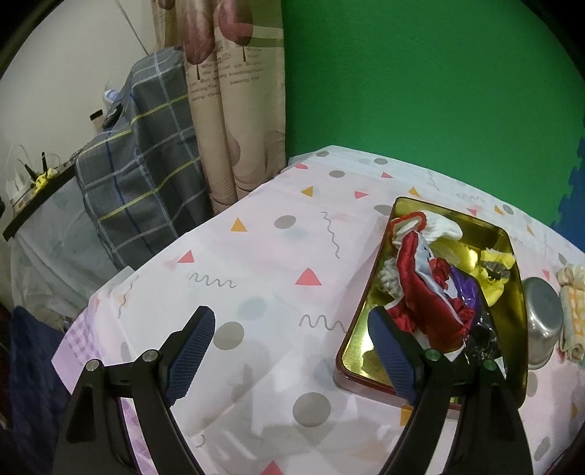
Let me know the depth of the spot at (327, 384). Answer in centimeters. 16 cm.
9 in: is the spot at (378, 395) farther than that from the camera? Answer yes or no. No.
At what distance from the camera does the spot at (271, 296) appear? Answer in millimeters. 235 mm.
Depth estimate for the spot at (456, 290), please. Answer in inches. 7 in.
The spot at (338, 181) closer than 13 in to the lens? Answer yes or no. No.
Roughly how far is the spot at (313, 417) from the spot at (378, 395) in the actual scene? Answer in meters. 0.06 m.
